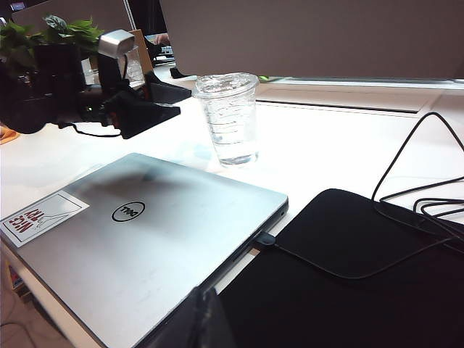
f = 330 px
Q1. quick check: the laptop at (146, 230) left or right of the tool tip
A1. That's left.

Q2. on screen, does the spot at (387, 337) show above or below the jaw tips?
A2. In the frame, the spot at (387, 337) is below the jaw tips.

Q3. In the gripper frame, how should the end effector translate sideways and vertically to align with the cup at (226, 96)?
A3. You'd move 1 cm left and 6 cm down.

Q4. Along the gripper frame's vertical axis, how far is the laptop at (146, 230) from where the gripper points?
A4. Shift 16 cm down.

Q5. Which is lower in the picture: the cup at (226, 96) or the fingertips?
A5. The fingertips are lower in the picture.

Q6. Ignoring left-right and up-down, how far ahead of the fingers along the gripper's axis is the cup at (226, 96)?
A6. Roughly 36 cm ahead of the tips.

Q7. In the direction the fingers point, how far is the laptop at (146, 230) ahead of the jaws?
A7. 21 cm along the approach axis.

